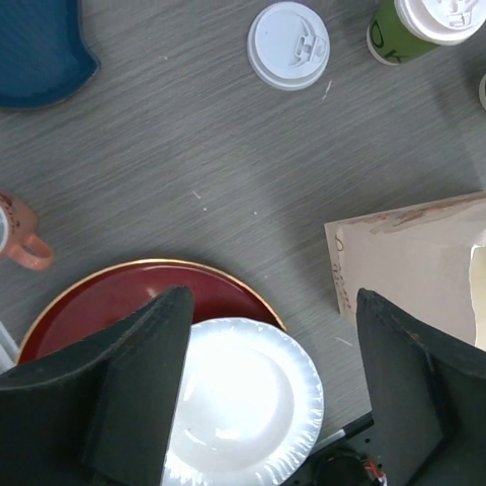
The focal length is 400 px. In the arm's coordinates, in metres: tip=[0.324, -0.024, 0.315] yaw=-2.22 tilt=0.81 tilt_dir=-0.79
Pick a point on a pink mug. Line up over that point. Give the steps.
Pink mug: at (9, 218)
Spot straight below the gripper: (237, 241)
Error right in the picture ≈ -0.193 m
Error up in the picture ≈ 0.028 m
Picture right, in the arm's axes = (cos(yaw), sin(yaw)) = (cos(-2.22), sin(-2.22)) = (-0.605, -0.797)
Picture up, in the arm's axes = (-sin(yaw), cos(yaw)) = (0.797, -0.605)
Move = error right × picture right + error up × picture up = -0.193 × (-0.605, -0.797) + 0.028 × (0.797, -0.605) = (0.139, 0.137) m
New position = tip + move = (0.324, -0.024) + (0.139, 0.137) = (0.463, 0.113) m
Distance to move = √(0.139² + 0.137²) = 0.195 m
Lined up before the move (within 0.02 m)? 0.195 ≥ 0.02, so no
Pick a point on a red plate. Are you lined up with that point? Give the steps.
Red plate: at (110, 294)
Spot straight below the gripper: (237, 241)
Error right in the picture ≈ -0.136 m
Error up in the picture ≈ -0.054 m
Picture right, in the arm's axes = (cos(yaw), sin(yaw)) = (cos(-2.22), sin(-2.22)) = (-0.605, -0.797)
Picture up, in the arm's axes = (-sin(yaw), cos(yaw)) = (0.797, -0.605)
Move = error right × picture right + error up × picture up = -0.136 × (-0.605, -0.797) + (-0.054) × (0.797, -0.605) = (0.039, 0.141) m
New position = tip + move = (0.324, -0.024) + (0.039, 0.141) = (0.363, 0.117) m
Distance to move = √(0.039² + 0.141²) = 0.146 m
Lined up (within 0.02 m)? 0.146 ≥ 0.02, so no
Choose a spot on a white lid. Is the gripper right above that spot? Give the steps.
White lid: at (288, 43)
Spot straight below the gripper: (237, 241)
Error right in the picture ≈ 0.053 m
Error up in the picture ≈ 0.210 m
Picture right, in the arm's axes = (cos(yaw), sin(yaw)) = (cos(-2.22), sin(-2.22)) = (-0.605, -0.797)
Picture up, in the arm's axes = (-sin(yaw), cos(yaw)) = (0.797, -0.605)
Move = error right × picture right + error up × picture up = 0.053 × (-0.605, -0.797) + 0.210 × (0.797, -0.605) = (0.135, -0.169) m
New position = tip + move = (0.324, -0.024) + (0.135, -0.169) = (0.459, -0.193) m
Distance to move = √(0.135² + (-0.169)²) = 0.216 m
Lined up (within 0.02 m)? 0.216 ≥ 0.02, so no
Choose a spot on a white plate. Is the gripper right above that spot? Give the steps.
White plate: at (250, 402)
Spot straight below the gripper: (237, 241)
Error right in the picture ≈ 0.012 m
Error up in the picture ≈ -0.181 m
Picture right, in the arm's axes = (cos(yaw), sin(yaw)) = (cos(-2.22), sin(-2.22)) = (-0.605, -0.797)
Picture up, in the arm's axes = (-sin(yaw), cos(yaw)) = (0.797, -0.605)
Move = error right × picture right + error up × picture up = 0.012 × (-0.605, -0.797) + (-0.181) × (0.797, -0.605) = (-0.152, 0.100) m
New position = tip + move = (0.324, -0.024) + (-0.152, 0.100) = (0.172, 0.076) m
Distance to move = √((-0.152)² + 0.100²) = 0.182 m
Lined up (within 0.02 m)? 0.182 ≥ 0.02, so no
